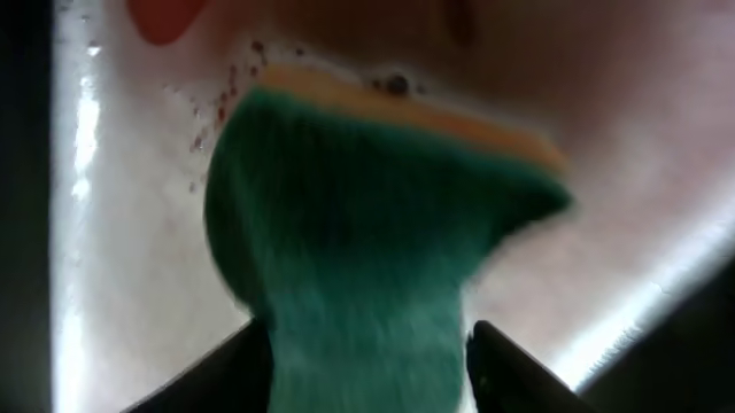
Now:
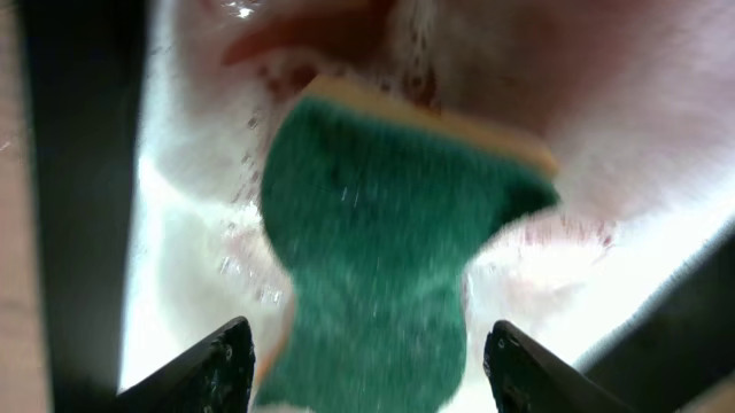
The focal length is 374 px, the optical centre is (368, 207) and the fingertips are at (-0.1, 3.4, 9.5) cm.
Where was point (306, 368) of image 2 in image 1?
[282, 405]
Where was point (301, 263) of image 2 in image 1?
[261, 292]
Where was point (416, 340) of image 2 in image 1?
[408, 372]
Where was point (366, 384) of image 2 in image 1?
out of view
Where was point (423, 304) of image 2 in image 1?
[415, 332]
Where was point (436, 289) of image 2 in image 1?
[430, 314]
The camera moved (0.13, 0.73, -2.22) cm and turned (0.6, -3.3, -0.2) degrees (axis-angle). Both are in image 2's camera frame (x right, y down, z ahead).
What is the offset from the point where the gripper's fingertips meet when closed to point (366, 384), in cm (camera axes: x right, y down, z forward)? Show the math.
In image 1: out of view, so can't triangulate
Depth by eye ≈ 14.0 cm
Right of the camera = (x - centre x) * depth / focal length = (366 - 368) * 14.0 / 374 = -0.1 cm
Down from the camera = (y - centre y) * depth / focal length = (384 - 207) * 14.0 / 374 = 6.6 cm
Offset = (right, down, depth) - fingertips = (-0.1, 6.6, 14.0) - (-0.1, 3.4, 9.5) = (0.0, 3.2, 4.5) cm
Between the fingers? no
